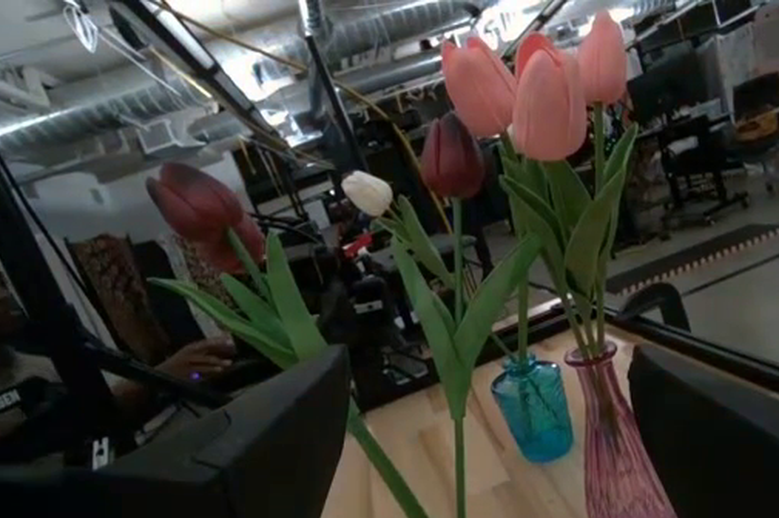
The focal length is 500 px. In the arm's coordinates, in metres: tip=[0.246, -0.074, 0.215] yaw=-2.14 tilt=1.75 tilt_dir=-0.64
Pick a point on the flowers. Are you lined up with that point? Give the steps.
Flowers: at (543, 93)
Going straight down, the gripper lands: below the image
Gap right in the image ≈ 0.063 m
Gap up in the image ≈ 0.148 m
Image right, in the arm's axes = (cos(yaw), sin(yaw)) = (cos(-2.14), sin(-2.14)) = (-0.539, -0.842)
Image up, in the arm's axes = (-sin(yaw), cos(yaw)) = (0.842, -0.539)
Move = gap right × image right + gap up × image up = 0.063 × (-0.539, -0.842) + 0.148 × (0.842, -0.539) = (0.091, -0.133) m
New position = tip + move = (0.246, -0.074) + (0.091, -0.133) = (0.337, -0.207) m
Length of the move = √(0.091² + (-0.133)²) = 0.161 m
Lined up (within 0.02 m)? 0.161 ≥ 0.02, so no
